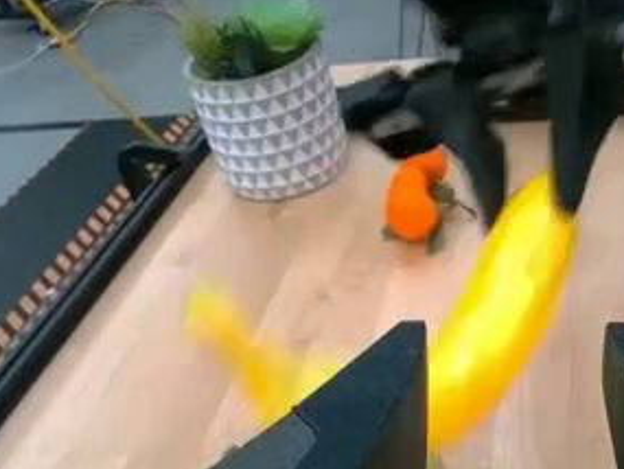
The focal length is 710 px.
- Please compare pixel [42, 406] and pixel [14, 79] and say which is nearer to the camera. Tell me briefly.
- Pixel [42, 406] is closest.
- If I'm looking through this camera, how far away is pixel [585, 279]? Tell me briefly.
- 0.51m.
- Compared with pixel [101, 23], is pixel [160, 82] closer to the camera?
- yes
- What's the depth to pixel [64, 443]? Tell me briefly.
- 0.52m, roughly.
- Is pixel [340, 58] more distant from the camera than 1.8m?
- yes
- I want to know how far pixel [101, 23] is from pixel [585, 279]. Tell me briefly.
- approx 4.47m
- How far is it from pixel [14, 79] over to pixel [42, 406]? Tell me briefly.
- I get 3.84m.
